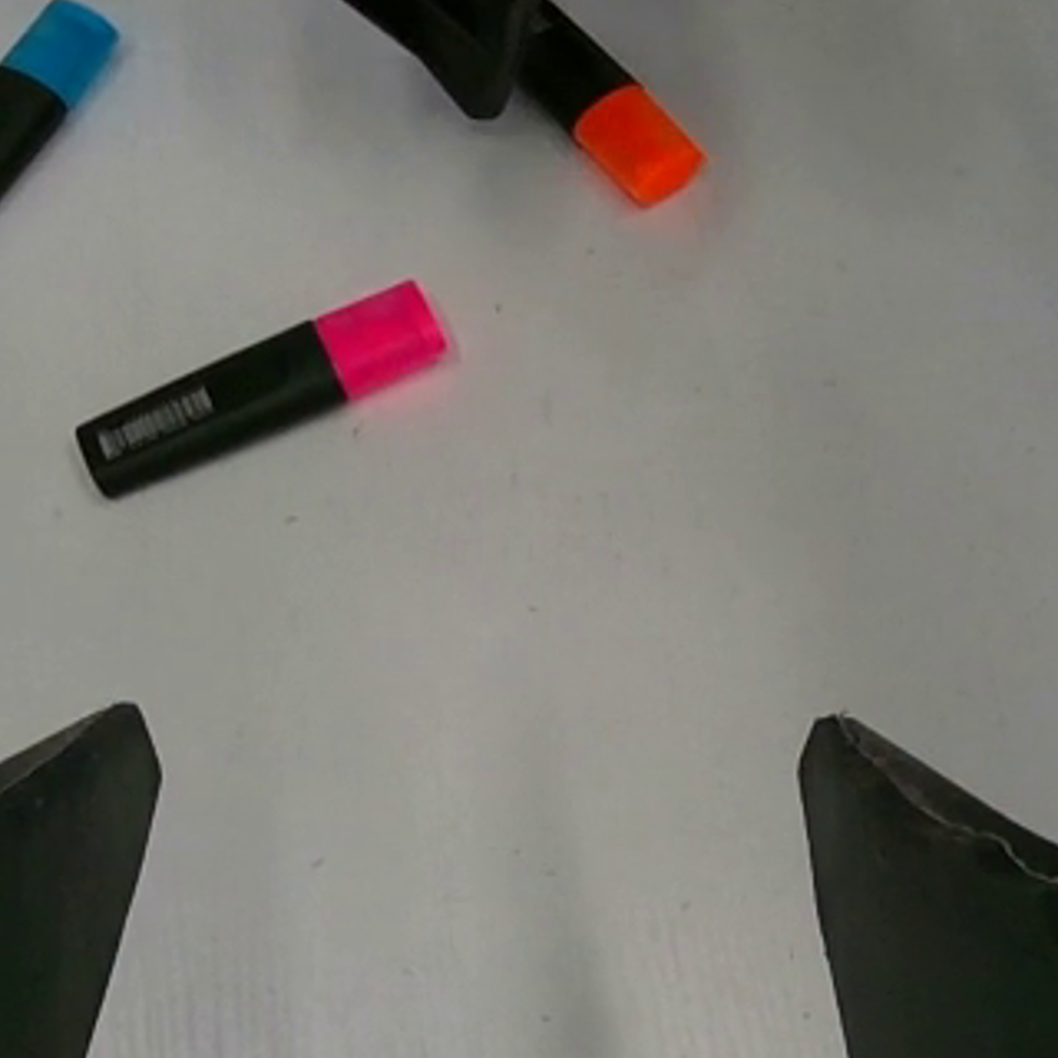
If the robot picked up the blue-capped highlighter at (24, 97), would it need to carry it left or right to reach the orange-capped highlighter at (576, 81)?
Right.
Going by the photo, to move the pink-capped highlighter at (342, 355) to where the orange-capped highlighter at (576, 81) is, would you go right or left?
Right.
Down or up in the picture: which way must the pink-capped highlighter at (342, 355) go to end up at the orange-capped highlighter at (576, 81)?
Up.
Would you say the pink-capped highlighter at (342, 355) is wider than 1 centimeter?
Yes.
